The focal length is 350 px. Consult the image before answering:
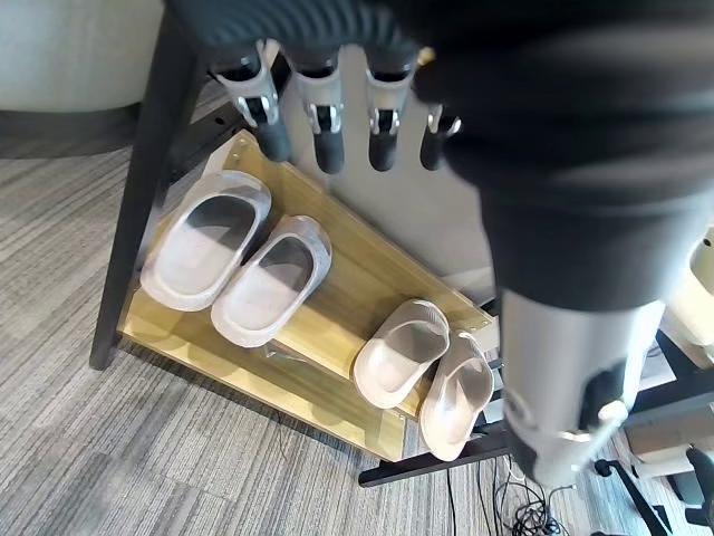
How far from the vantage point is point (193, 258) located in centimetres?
41.9

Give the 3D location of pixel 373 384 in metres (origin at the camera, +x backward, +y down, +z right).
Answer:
(-0.498, 0.139, 0.012)

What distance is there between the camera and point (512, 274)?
84mm

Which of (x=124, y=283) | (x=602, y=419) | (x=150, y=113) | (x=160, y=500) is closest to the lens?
(x=602, y=419)

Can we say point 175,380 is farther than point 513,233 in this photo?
Yes

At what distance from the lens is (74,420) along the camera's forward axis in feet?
1.689

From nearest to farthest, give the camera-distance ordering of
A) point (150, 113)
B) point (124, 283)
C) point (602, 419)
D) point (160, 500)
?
1. point (602, 419)
2. point (150, 113)
3. point (124, 283)
4. point (160, 500)

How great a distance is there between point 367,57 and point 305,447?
740 millimetres

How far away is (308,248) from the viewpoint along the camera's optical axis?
503 mm

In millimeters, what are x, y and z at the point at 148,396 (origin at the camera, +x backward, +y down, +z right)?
(-588, 184, -363)

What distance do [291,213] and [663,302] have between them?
1.825ft

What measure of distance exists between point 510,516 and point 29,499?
1.089 m

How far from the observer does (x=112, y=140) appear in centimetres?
80.8

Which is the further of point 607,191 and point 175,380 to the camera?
point 175,380

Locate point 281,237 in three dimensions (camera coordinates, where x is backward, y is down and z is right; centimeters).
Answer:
(-48.2, -7.0, -11.5)

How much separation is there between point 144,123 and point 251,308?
230 mm

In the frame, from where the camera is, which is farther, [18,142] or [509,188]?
[18,142]

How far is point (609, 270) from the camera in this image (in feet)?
0.235

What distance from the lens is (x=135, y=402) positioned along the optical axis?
0.573 metres

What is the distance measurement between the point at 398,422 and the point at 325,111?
2.475ft

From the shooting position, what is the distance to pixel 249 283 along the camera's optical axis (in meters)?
0.446

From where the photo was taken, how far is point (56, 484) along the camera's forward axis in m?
0.470

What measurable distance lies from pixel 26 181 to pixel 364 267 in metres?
0.650
